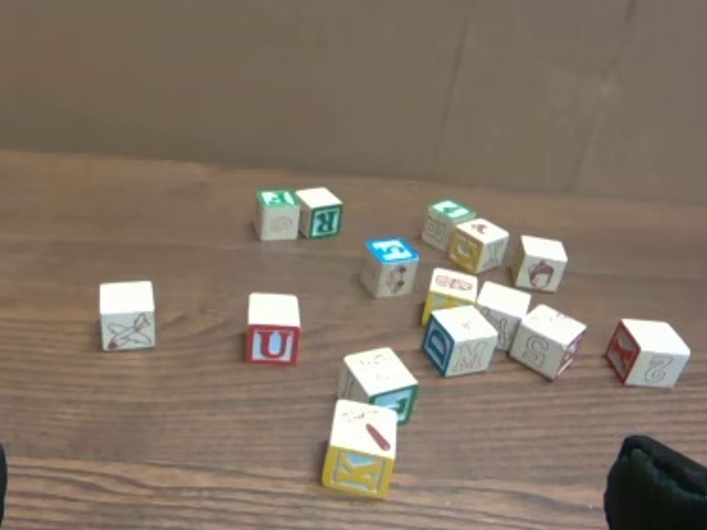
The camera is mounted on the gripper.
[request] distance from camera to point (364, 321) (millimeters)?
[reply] Point (364, 321) is at a depth of 409 mm.
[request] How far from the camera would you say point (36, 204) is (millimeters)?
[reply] The estimated depth of point (36, 204) from the camera is 478 mm.
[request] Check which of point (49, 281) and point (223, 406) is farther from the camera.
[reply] Of point (49, 281) and point (223, 406), the one with the larger depth is point (49, 281).
